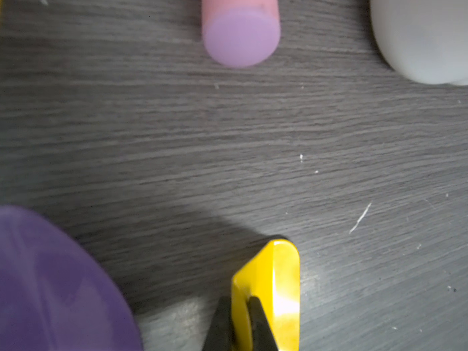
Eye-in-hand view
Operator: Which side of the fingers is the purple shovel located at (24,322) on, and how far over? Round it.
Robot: left by 3 in
